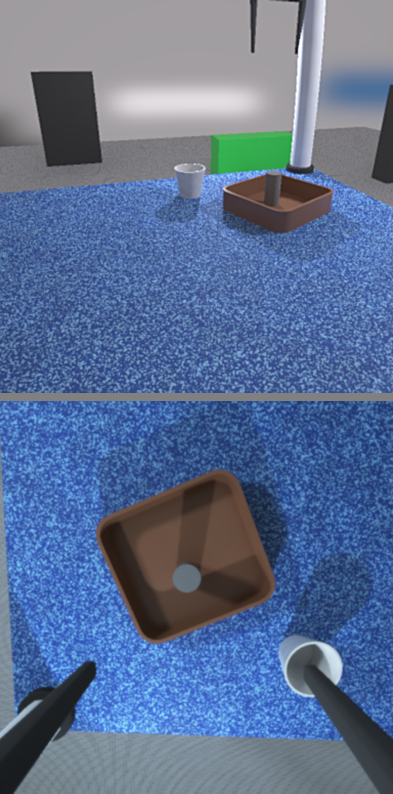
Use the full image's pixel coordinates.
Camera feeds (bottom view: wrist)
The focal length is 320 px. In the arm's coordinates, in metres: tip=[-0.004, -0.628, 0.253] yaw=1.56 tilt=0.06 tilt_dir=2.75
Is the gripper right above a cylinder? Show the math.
Cylinder: at (186, 577)
Spot straight below the gripper: (195, 584)
Error right in the image: about -0.012 m
Error up in the image: about 0.020 m
Image right, in the arm's axes = (cos(yaw), sin(yaw)) = (cos(1.56), sin(1.56)) = (0.011, 1.000)
Image up, in the arm's axes = (-sin(yaw), cos(yaw)) = (-1.000, 0.011)
Move = error right * image right + error up * image up = -0.012 * (0.011, 1.000) + 0.020 * (-1.000, 0.011) = (-0.020, -0.012) m
Goal = tip + move = (-0.004, -0.628) + (-0.020, -0.012) = (-0.024, -0.640) m
Length of the move = sqrt((-0.020)^2 + (-0.012)^2) = 0.023 m
Lined up (within 0.02 m)? 0.023 >= 0.02, so no
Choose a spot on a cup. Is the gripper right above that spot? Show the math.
Cup: at (306, 657)
Spot straight below the gripper: (195, 584)
Error right in the image: about 0.182 m
Error up in the image: about -0.117 m
Image right, in the arm's axes = (cos(yaw), sin(yaw)) = (cos(1.56), sin(1.56)) = (0.011, 1.000)
Image up, in the arm's axes = (-sin(yaw), cos(yaw)) = (-1.000, 0.011)
Move = error right * image right + error up * image up = 0.182 * (0.011, 1.000) + (-0.117) * (-1.000, 0.011) = (0.119, 0.181) m
Goal = tip + move = (-0.004, -0.628) + (0.119, 0.181) = (0.115, -0.447) m
Length of the move = sqrt(0.119^2 + 0.181^2) = 0.217 m
Lined up (within 0.02 m)? 0.217 >= 0.02, so no
